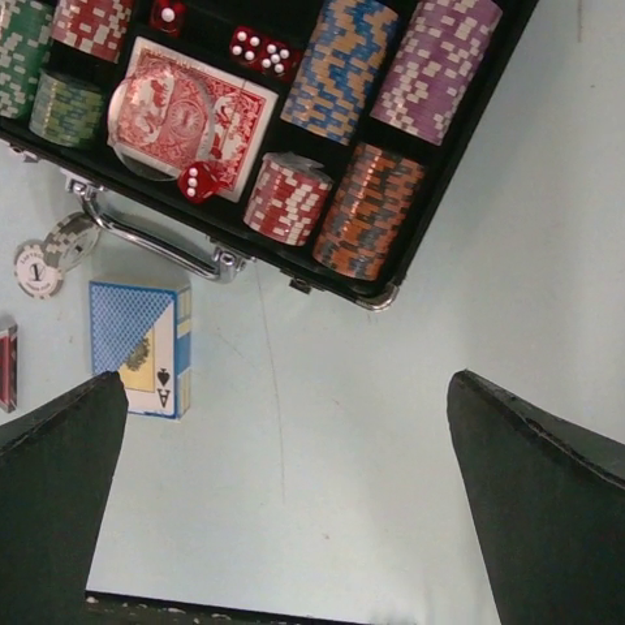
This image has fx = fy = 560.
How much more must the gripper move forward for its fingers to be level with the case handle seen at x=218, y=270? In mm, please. roughly 168 mm
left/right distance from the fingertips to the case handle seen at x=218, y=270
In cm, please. 4.2 cm to the left
